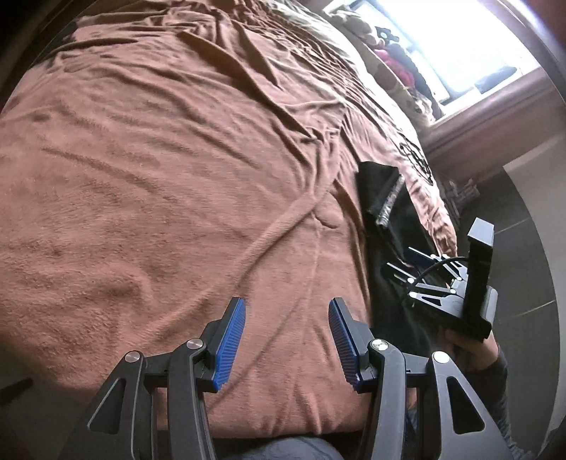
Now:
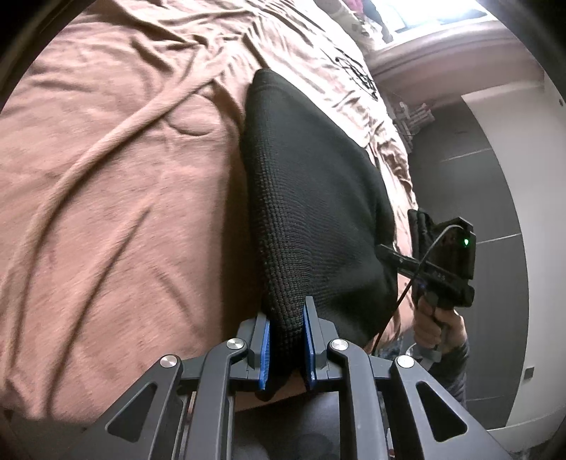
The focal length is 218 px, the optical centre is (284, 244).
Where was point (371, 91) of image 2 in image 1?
[428, 176]
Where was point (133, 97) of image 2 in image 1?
[290, 185]
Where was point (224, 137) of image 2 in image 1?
[347, 231]
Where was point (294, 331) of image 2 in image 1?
hidden
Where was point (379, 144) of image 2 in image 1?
[435, 230]
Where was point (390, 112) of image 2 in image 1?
[441, 192]
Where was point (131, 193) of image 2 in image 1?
[299, 265]
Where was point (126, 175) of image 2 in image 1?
[295, 251]
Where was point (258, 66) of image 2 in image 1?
[355, 163]
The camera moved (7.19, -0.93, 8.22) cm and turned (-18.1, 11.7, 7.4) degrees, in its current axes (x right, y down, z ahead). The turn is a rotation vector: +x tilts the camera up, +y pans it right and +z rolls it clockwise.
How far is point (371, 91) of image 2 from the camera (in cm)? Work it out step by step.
Same point in image 1: (428, 176)
Lens distortion: too large to triangulate
Estimated depth ≈ 61.4 cm
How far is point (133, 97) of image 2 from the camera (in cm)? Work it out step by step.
Same point in image 1: (290, 185)
Lens distortion: too large to triangulate
Estimated depth ≈ 11.3 cm
